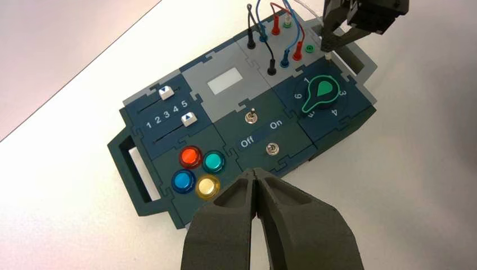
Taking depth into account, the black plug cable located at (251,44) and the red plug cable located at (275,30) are 4.6 centimeters apart.
